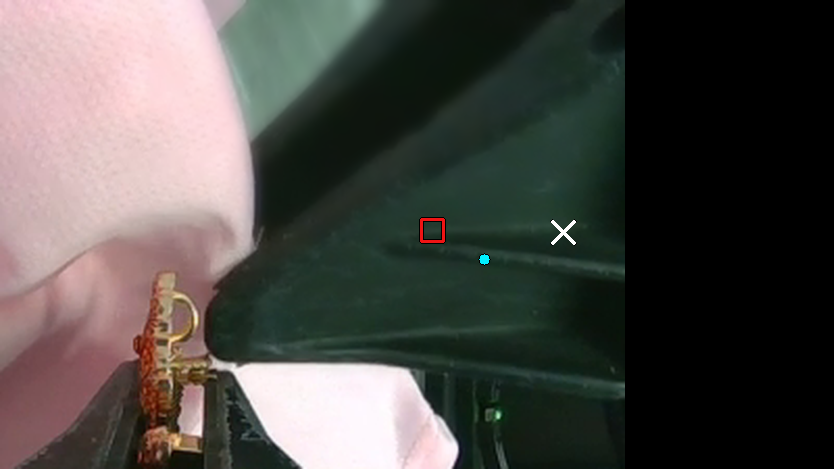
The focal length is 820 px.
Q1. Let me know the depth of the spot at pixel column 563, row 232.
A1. 13.9 centimeters.

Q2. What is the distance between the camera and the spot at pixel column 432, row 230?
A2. 13.2 centimeters.

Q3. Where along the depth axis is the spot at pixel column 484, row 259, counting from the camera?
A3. 13.7 centimeters.

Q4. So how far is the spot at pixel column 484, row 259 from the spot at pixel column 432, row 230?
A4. 1.1 centimeters.

